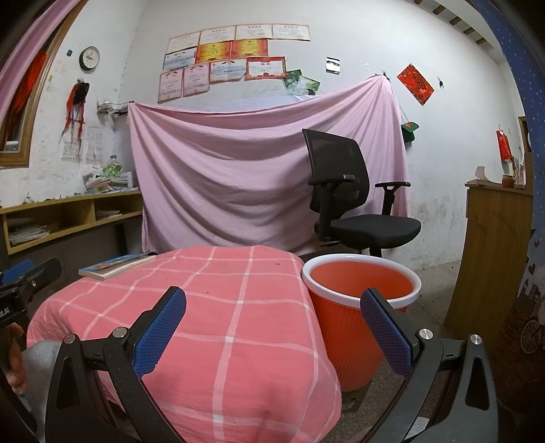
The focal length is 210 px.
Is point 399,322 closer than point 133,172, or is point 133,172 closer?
point 399,322

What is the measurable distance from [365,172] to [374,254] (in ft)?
1.701

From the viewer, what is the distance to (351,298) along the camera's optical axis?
309 millimetres

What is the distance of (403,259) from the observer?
4.505ft

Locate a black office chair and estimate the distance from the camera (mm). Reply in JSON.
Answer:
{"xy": [354, 201], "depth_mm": 1173}

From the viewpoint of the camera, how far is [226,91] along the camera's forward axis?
1.160 m

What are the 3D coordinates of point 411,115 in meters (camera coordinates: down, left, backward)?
(-0.867, -1.087, -1.167)

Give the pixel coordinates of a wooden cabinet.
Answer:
(491, 245)

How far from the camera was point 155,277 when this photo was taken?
36.9cm

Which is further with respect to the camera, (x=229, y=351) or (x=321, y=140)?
(x=321, y=140)

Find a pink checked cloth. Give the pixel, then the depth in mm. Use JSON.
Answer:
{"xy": [211, 317], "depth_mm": 253}

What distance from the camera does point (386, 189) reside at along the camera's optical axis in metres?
1.067

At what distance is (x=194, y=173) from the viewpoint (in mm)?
1173

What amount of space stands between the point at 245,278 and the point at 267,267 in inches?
3.06

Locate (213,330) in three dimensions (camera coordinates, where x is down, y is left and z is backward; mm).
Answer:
(125, 69, -227)

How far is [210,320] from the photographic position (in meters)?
0.247

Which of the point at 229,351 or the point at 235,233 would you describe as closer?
the point at 229,351

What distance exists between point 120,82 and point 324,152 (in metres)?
1.747

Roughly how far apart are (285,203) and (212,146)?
22.61 inches

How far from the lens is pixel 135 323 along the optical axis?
6.9 centimetres
